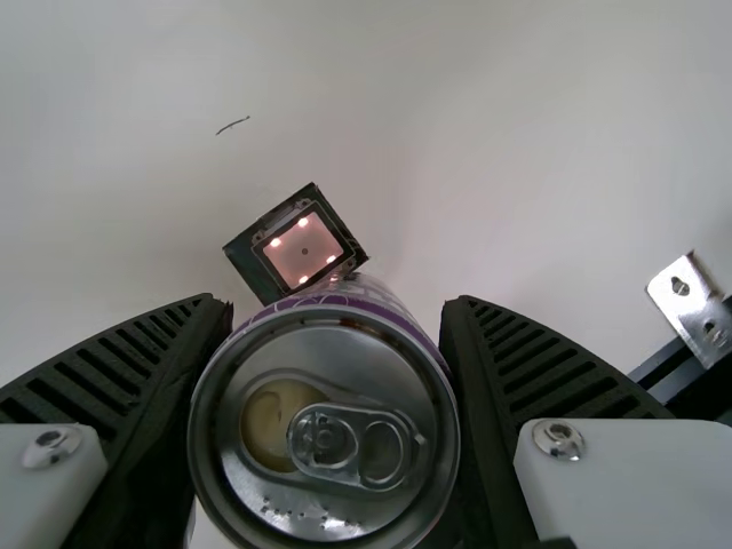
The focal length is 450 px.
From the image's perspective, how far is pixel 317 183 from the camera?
0.276 meters

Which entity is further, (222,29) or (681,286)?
(681,286)

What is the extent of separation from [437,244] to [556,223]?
77 millimetres

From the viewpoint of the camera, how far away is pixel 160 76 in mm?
268

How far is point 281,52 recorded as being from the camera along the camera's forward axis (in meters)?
0.270

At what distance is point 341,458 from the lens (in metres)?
0.090

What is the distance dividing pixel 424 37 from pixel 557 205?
13.3cm

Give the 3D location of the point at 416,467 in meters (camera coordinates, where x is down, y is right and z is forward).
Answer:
(0.041, 0.010, 0.091)

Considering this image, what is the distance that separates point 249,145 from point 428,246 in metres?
0.126

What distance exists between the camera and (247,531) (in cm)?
8.8

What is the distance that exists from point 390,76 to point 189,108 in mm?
124

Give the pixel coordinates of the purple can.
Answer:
(326, 429)

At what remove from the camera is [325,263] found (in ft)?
0.914

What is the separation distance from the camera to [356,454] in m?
0.090

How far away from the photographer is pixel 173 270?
0.276 m

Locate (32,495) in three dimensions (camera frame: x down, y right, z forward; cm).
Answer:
(3.1, -4.5, 5.9)
